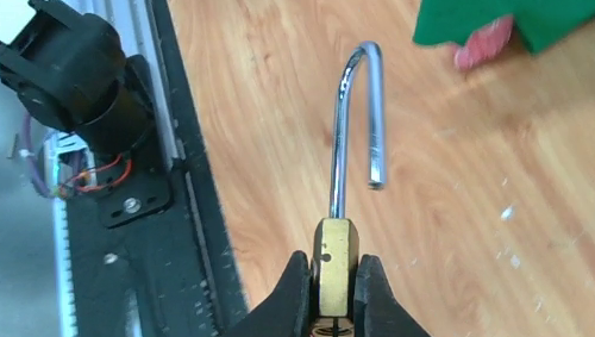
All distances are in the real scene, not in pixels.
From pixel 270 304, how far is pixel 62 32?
0.38 m

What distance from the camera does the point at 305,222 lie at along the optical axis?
44.5cm

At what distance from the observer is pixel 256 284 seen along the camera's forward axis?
0.43m

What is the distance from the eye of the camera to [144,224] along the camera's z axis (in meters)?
0.49

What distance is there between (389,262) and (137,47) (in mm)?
389

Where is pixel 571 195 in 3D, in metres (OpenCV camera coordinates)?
(0.222, 0.022, 0.389)

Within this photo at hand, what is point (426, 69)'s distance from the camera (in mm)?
490

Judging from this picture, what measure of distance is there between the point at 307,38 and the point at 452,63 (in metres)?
0.16

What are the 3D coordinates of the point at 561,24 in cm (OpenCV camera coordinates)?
(23.6, -12.9, 43.8)

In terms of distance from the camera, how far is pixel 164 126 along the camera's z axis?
0.54 meters

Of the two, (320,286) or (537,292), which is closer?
(320,286)

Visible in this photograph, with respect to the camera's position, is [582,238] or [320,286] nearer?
[320,286]

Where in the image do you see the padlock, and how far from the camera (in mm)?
[336,254], 126 mm

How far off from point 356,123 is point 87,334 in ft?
0.97

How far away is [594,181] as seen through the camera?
38.9 cm

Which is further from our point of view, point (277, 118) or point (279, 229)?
point (277, 118)

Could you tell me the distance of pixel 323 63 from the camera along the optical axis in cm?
52.8

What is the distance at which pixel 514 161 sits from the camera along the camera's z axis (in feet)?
1.37
